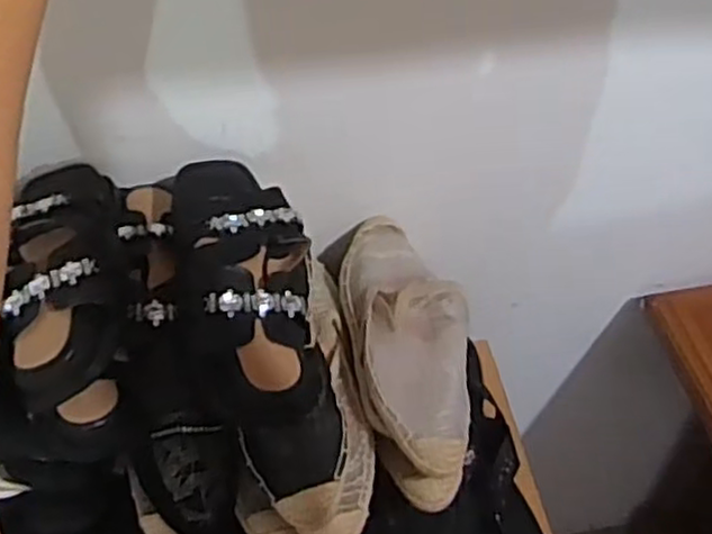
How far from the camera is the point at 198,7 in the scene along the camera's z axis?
26.17 inches

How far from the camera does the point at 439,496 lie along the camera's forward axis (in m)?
0.662

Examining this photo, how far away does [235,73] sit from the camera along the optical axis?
28.20 inches

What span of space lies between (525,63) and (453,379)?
0.305 metres

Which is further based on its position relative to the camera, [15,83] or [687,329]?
[687,329]

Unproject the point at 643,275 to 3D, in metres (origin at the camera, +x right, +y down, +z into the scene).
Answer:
(0.378, 0.012, 1.035)

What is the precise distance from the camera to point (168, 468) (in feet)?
2.096

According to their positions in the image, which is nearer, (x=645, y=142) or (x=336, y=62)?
(x=336, y=62)

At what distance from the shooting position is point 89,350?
0.579 metres

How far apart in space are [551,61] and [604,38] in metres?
0.052

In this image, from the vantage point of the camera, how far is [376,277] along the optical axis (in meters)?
0.744

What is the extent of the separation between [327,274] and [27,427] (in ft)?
1.072

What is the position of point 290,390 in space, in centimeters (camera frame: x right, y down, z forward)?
(-5.0, 9.6, 61.1)

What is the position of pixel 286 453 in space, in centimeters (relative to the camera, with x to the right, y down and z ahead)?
(-5.4, 14.6, 61.4)

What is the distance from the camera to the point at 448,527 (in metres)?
0.740

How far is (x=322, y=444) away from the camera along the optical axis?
0.626m

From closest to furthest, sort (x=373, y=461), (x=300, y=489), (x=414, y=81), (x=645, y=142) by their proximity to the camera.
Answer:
(x=300, y=489) → (x=373, y=461) → (x=414, y=81) → (x=645, y=142)

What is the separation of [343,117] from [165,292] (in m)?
0.247

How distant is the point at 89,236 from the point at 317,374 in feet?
0.703

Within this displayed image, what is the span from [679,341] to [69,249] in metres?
0.717

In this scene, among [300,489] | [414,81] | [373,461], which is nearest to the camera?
[300,489]

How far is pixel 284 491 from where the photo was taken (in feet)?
2.025

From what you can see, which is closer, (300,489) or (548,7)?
(300,489)
